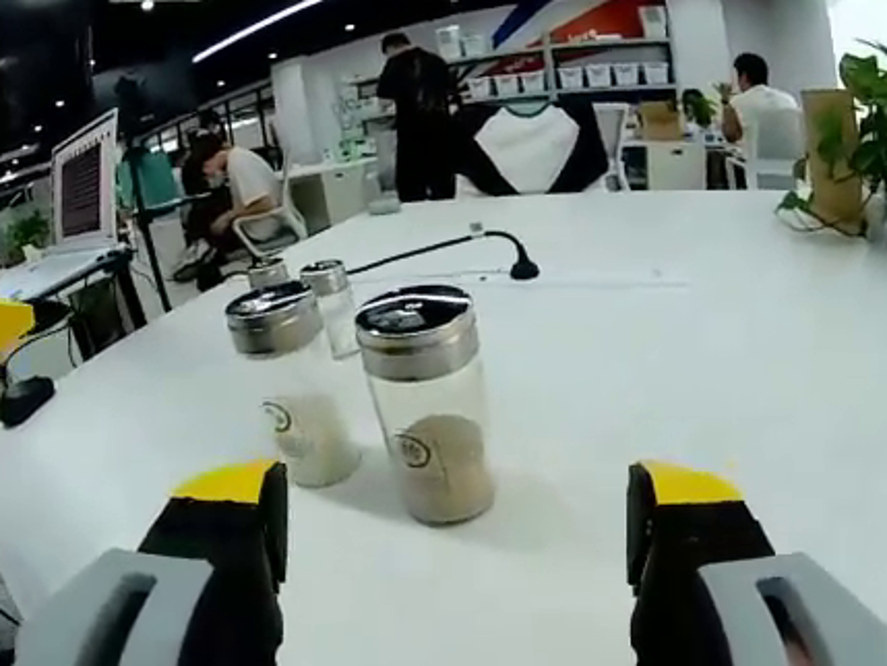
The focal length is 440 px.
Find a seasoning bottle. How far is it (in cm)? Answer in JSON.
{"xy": [416, 334], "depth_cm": 16.8}
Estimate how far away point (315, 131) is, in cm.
563.2
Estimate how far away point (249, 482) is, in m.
0.088
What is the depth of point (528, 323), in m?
0.424
